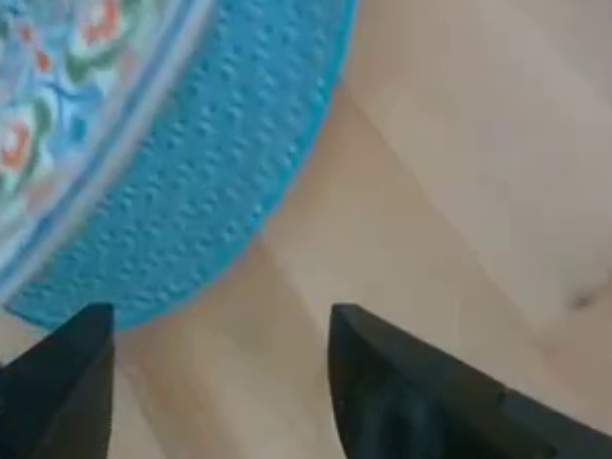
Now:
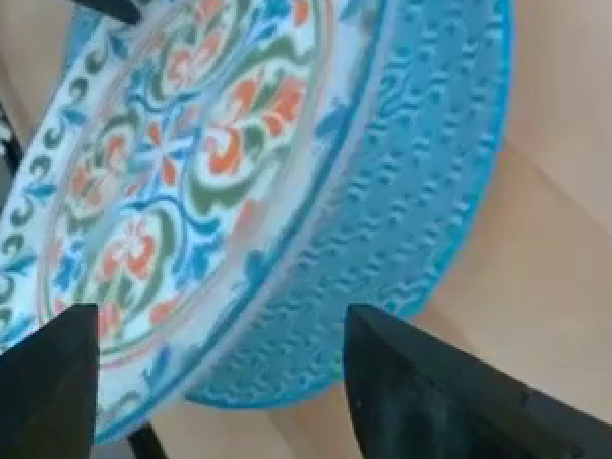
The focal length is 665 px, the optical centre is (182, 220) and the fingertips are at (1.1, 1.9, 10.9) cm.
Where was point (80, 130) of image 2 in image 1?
out of view
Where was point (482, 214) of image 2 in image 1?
[313, 157]
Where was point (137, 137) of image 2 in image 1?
[8, 45]
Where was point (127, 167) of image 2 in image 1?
out of view
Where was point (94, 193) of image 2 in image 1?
out of view
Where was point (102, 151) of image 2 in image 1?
out of view
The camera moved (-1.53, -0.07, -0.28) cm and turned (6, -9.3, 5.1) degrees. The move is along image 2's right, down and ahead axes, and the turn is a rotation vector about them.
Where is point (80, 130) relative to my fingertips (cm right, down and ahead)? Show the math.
In image 1: out of view, so can't triangulate
Depth ≈ 29.4 cm
Right of the camera = (x - centre x) * depth / focal length = (80 - 182) * 29.4 / 665 = -4.5 cm
Down from the camera = (y - centre y) * depth / focal length = (130 - 220) * 29.4 / 665 = -4.0 cm
From the fingertips = (right, down, depth) - fingertips = (-4.5, -4.0, 29.4) - (1.1, 1.9, 10.9) = (-5.6, -5.9, 18.5) cm
Between the fingers? no
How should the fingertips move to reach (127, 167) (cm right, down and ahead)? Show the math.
In image 1: out of view, so can't triangulate
Depth ≈ 26.1 cm
Right of the camera = (x - centre x) * depth / focal length = (127 - 182) * 26.1 / 665 = -2.2 cm
Down from the camera = (y - centre y) * depth / focal length = (167 - 220) * 26.1 / 665 = -2.1 cm
From the fingertips = (right, down, depth) - fingertips = (-2.2, -2.1, 26.1) - (1.1, 1.9, 10.9) = (-3.3, -4.0, 15.2) cm
Between the fingers? no
